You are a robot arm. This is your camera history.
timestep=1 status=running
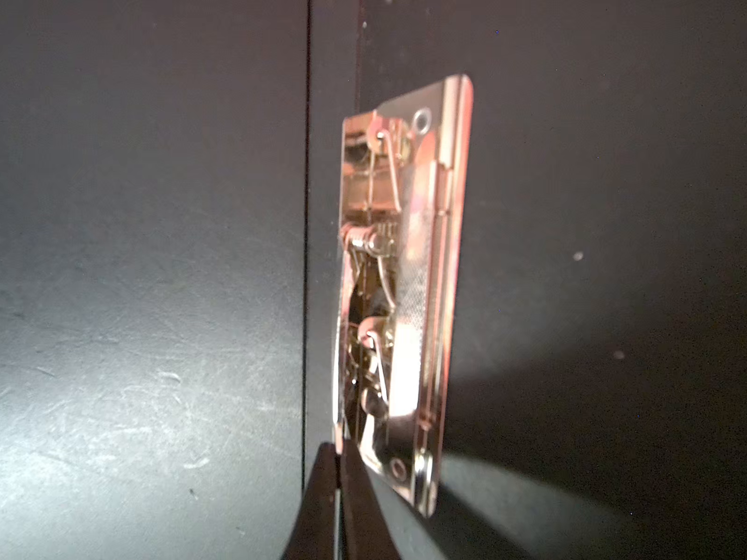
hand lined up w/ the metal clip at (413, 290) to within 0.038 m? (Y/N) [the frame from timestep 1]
N
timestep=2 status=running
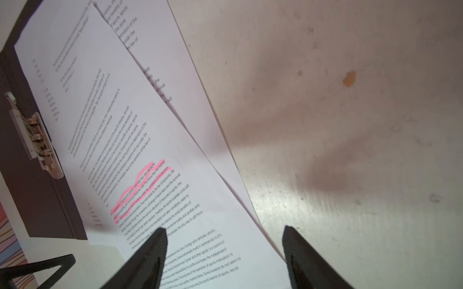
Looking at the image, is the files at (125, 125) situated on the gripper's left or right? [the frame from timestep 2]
left
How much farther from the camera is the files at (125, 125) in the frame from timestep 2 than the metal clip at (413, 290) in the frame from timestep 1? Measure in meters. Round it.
0.08 m
